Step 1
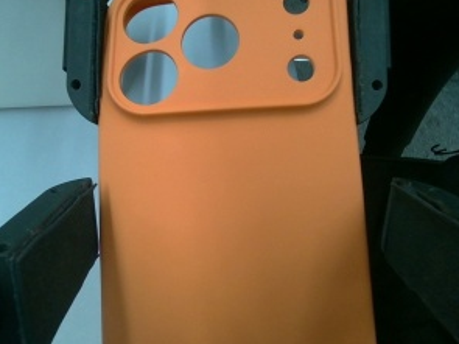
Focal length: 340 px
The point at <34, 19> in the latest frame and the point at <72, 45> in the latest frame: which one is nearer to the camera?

The point at <72, 45> in the latest frame

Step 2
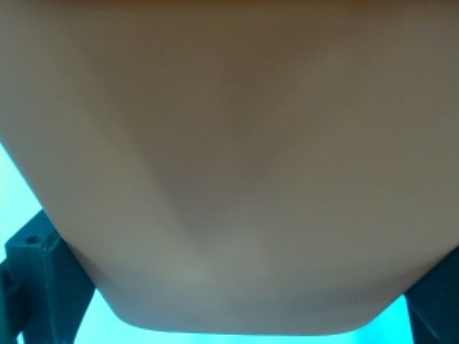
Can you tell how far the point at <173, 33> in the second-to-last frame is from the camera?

Approximately 93 mm

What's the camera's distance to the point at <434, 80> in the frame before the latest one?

Approximately 398 mm

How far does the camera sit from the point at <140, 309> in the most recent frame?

Approximately 89 mm

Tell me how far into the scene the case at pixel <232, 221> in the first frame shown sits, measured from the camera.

Approximately 84 mm

